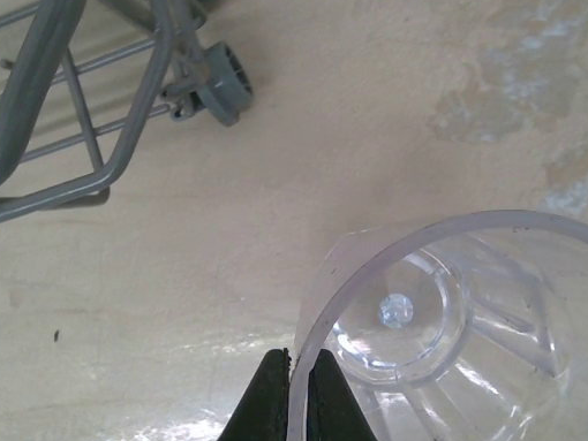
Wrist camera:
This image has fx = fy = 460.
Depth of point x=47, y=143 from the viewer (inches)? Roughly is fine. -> Estimated at 9 in.
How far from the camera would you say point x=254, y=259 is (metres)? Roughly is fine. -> I'd say 0.21 m.
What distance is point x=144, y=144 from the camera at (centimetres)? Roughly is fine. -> Around 21 cm.
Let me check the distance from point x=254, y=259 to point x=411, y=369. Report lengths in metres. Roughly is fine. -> About 0.08 m apart.
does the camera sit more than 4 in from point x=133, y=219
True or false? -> True
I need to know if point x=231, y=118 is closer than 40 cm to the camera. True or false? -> True
